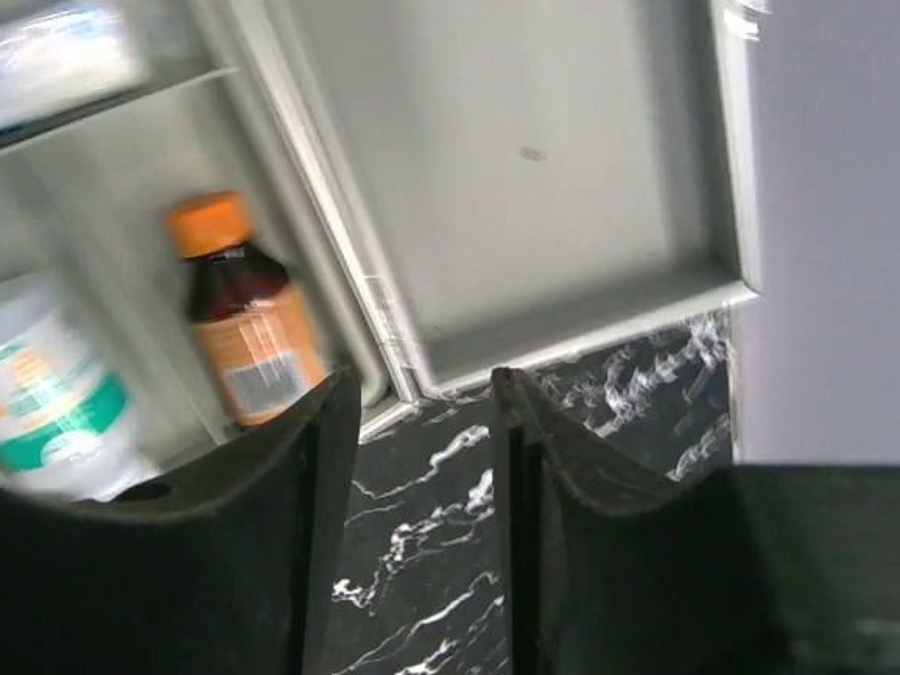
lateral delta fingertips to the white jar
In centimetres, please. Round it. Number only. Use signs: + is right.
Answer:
-13
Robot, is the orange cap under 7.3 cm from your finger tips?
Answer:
nope
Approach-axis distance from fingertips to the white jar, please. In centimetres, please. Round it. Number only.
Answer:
2
